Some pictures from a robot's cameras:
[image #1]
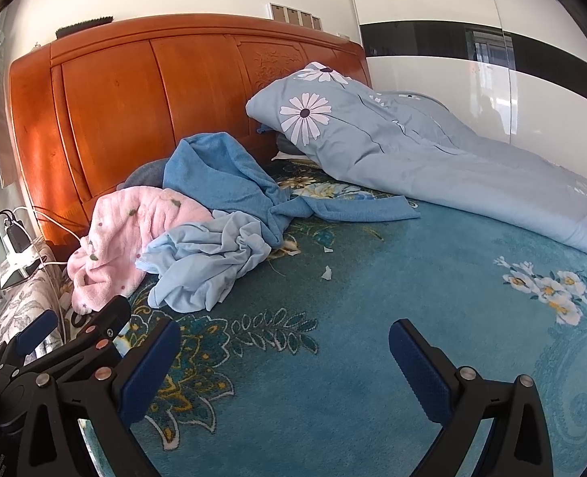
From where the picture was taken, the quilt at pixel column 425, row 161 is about 54.1 cm away.
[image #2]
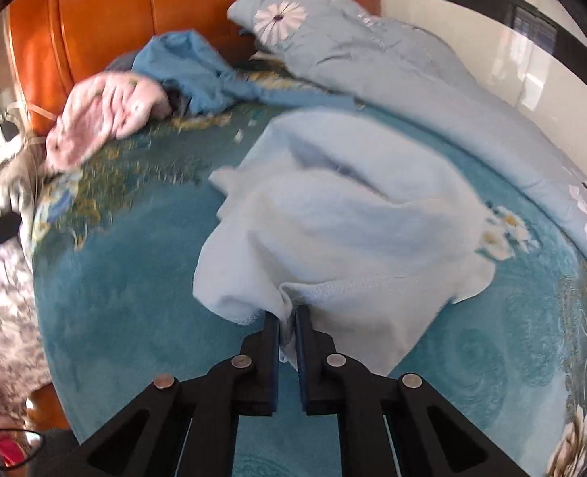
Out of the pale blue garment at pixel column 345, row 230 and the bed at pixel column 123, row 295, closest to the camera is the pale blue garment.
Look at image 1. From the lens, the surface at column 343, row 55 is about 106.6 cm away.
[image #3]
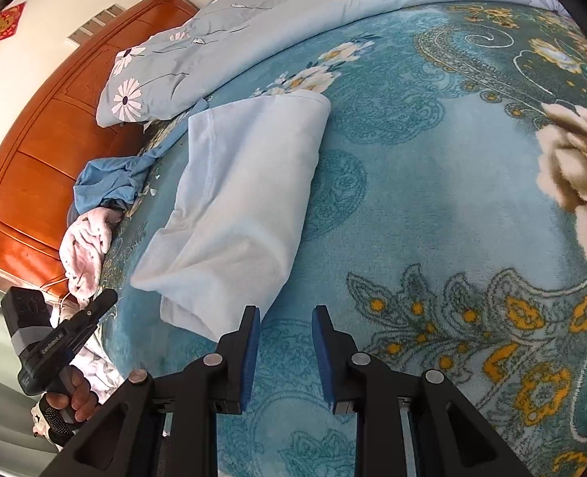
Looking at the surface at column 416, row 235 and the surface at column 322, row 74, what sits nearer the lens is the surface at column 416, row 235.
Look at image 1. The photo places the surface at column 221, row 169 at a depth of 47.0 cm.
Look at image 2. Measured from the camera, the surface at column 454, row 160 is 35.6 cm away.
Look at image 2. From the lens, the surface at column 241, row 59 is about 69.8 cm away.
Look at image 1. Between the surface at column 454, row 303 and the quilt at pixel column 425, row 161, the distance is 42.6 cm.
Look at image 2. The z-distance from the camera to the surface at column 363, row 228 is 13.5 cm.
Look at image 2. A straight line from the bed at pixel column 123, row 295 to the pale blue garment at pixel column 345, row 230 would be 18.4 cm long.
